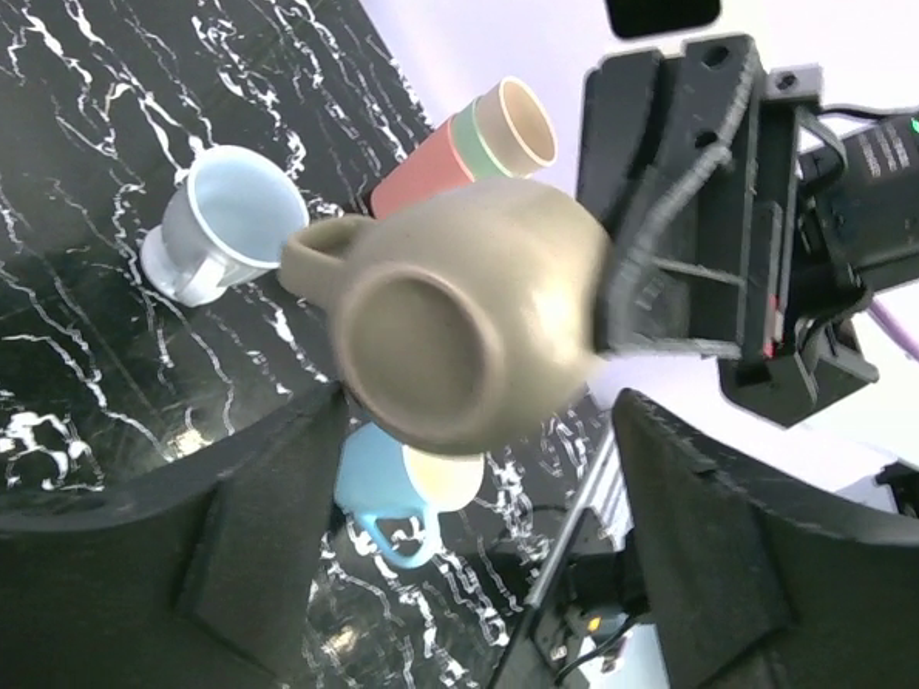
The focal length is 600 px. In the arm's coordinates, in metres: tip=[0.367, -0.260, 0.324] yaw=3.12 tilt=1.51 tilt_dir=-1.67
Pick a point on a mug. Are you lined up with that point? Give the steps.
Mug: pixel (229, 218)
Where the gripper would land, going straight down: (479, 402)
Error right in the picture: about 0.012 m (measured in the arm's xy plane; from this camera angle, the point appears left of the landing spot)
Error up in the picture: about 0.238 m
Picture right, in the arm's axes = (cos(yaw), sin(yaw)) = (cos(3.12), sin(3.12)) = (-1.000, 0.022)
Picture up, in the arm's axes = (-sin(yaw), cos(yaw)) = (-0.022, -1.000)
Move = error right * picture right + error up * picture up = 0.012 * (-1.000, 0.022) + 0.238 * (-0.022, -1.000) = (-0.017, -0.238) m
Target = tip + move = (0.367, -0.260) + (-0.017, -0.238) = (0.350, -0.498) m
Distance to move = sqrt((-0.017)^2 + (-0.238)^2) = 0.239 m
Lined up (within 0.02 m)? 0.239 >= 0.02, so no
